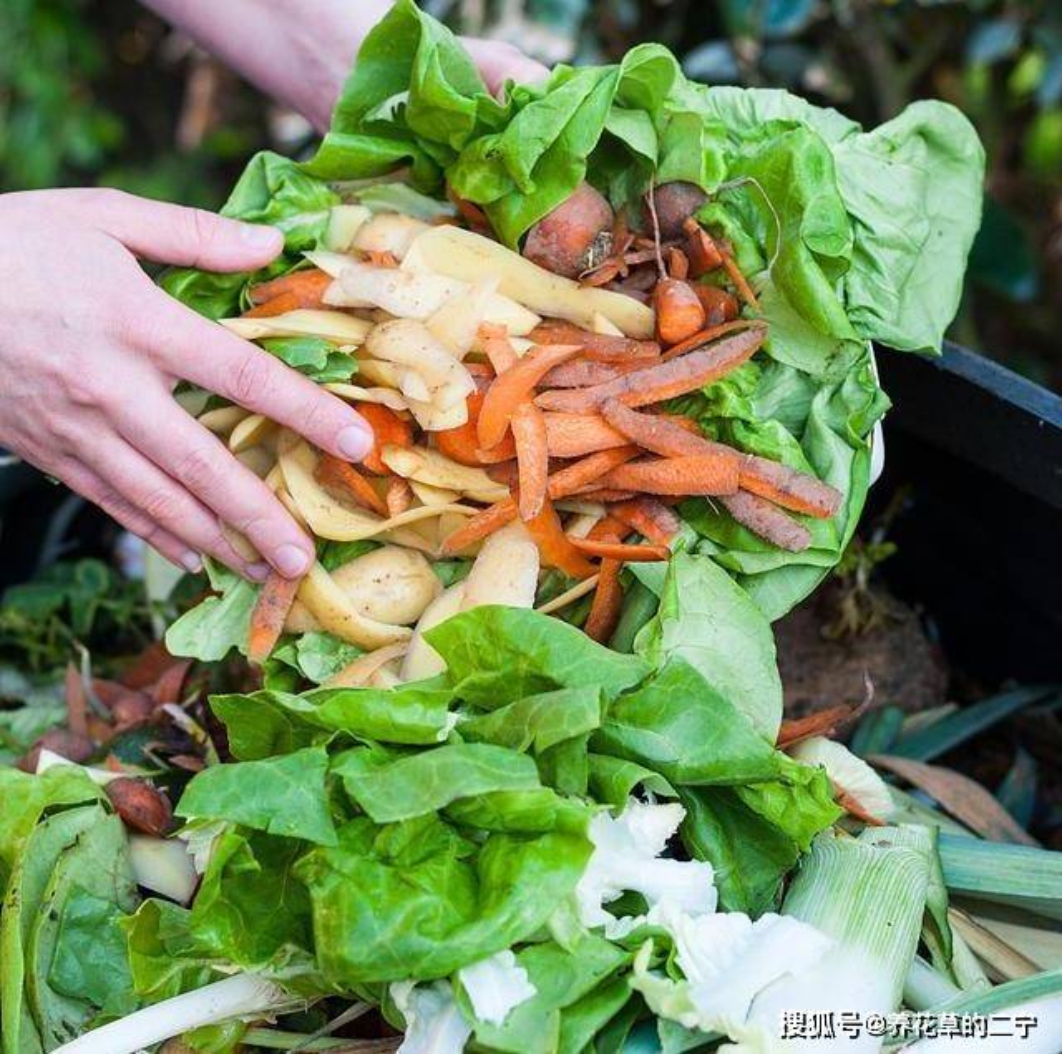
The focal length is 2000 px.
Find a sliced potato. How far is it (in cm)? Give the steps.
Position in the image: (525, 279)
Edge pixels: (415, 243), (651, 326)
Size in the image = √((651 - 415)² + (326 - 243)²) = 250 px
Actual size ≈ 9.3 cm
Depth = focal length · actual size / size in the image = 2000 · 9.3 / 250 = 74.4 cm
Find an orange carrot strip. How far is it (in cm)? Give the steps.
Position in the image: (661, 377)
Edge pixels: (543, 409), (762, 342)
Size in the image = √((762 - 543)² + (409 - 342)²) = 229 px
Actual size ≈ 8.2 cm
Depth = focal length · actual size / size in the image = 2000 · 8.2 / 229 = 71.6 cm
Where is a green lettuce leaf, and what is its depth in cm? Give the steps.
Position in the image: (432, 895)
Edge pixels: (316, 915), (581, 872)
Size in the image = √((581 - 316)² + (915 - 872)²) = 268 px
Actual size ≈ 8.5 cm
Depth = focal length · actual size / size in the image = 2000 · 8.5 / 268 = 63.4 cm
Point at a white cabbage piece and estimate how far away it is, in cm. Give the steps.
Position in the image: (724, 966)
Edge pixels: (638, 990), (825, 935)
Size in the image = √((825 - 638)² + (990 - 935)²) = 195 px
Actual size ≈ 6.3 cm
Depth = focal length · actual size / size in the image = 2000 · 6.3 / 195 = 64.6 cm
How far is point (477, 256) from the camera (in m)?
0.741
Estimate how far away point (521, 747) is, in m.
0.649
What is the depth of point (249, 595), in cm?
75.8
